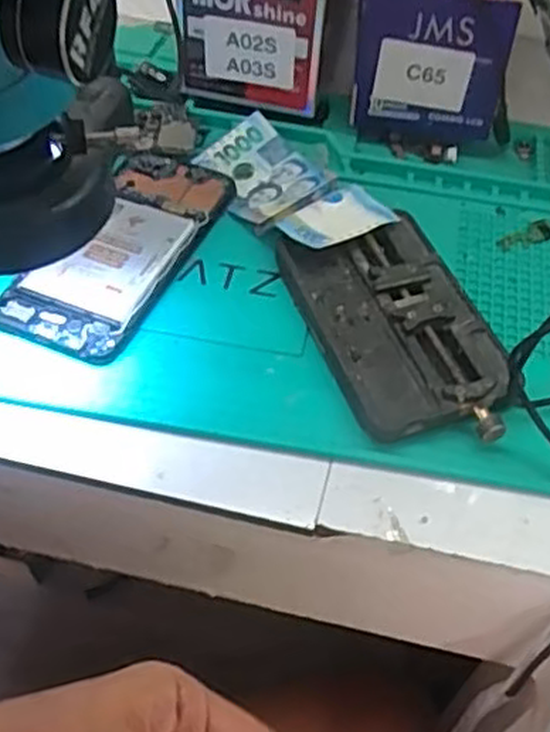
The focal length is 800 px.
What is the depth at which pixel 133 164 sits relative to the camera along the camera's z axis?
0.515 m

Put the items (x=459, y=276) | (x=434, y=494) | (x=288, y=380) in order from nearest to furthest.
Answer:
(x=434, y=494) < (x=288, y=380) < (x=459, y=276)

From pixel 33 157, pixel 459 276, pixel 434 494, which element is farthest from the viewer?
pixel 459 276

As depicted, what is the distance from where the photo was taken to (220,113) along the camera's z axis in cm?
54.8

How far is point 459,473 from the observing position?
39.2cm

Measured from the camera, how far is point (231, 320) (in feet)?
1.476

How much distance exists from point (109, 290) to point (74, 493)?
0.112m

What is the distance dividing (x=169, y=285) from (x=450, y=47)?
0.757 feet

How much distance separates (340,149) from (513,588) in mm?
308

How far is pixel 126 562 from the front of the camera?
0.463 meters

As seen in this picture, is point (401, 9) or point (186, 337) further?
point (401, 9)

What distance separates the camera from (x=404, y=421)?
39.8 cm

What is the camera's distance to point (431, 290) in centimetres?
44.3

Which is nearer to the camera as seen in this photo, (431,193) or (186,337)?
(186,337)

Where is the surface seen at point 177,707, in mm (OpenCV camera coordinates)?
(-35, 124, 289)

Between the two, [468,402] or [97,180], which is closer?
[97,180]

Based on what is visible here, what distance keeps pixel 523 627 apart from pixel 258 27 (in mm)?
389

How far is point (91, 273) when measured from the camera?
45.3cm

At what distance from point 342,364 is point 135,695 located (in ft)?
0.632

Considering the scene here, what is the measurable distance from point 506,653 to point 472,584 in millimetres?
84

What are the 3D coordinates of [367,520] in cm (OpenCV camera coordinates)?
(4.4, 7.3, 37.4)

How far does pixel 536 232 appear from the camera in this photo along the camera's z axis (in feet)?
1.649

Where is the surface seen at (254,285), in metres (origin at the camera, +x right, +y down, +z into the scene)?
(-0.011, -0.046, 0.464)
